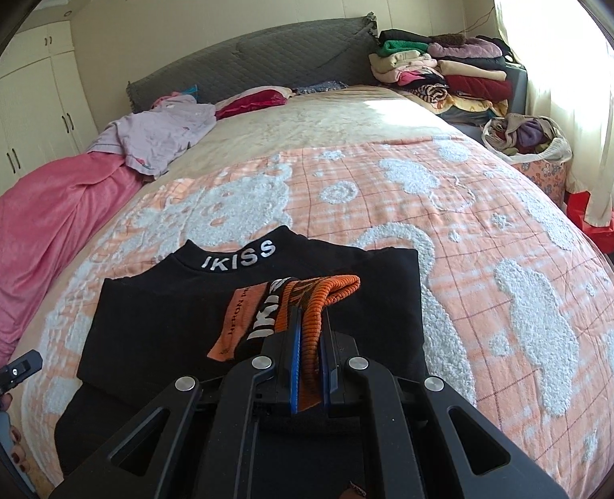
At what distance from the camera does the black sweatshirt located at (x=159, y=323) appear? 21.1 centimeters
